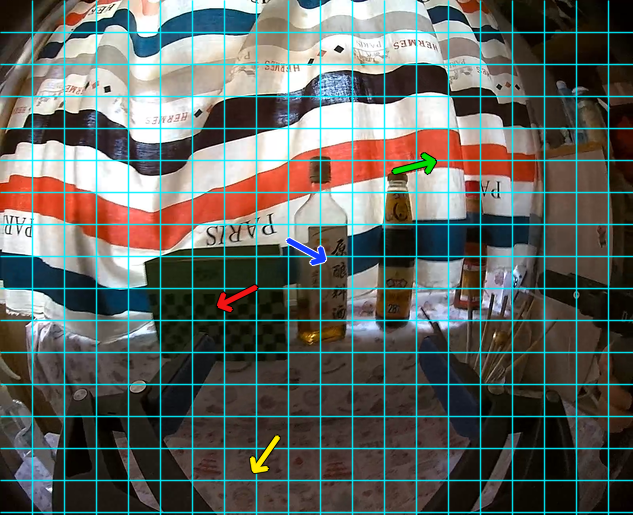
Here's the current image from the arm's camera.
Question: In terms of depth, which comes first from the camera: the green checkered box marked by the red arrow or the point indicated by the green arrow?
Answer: The green checkered box marked by the red arrow

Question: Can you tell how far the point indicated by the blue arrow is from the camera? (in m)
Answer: 0.314m

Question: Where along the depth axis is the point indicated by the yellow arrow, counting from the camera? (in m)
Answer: 0.231m

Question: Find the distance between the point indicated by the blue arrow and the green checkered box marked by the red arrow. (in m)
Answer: 0.141m

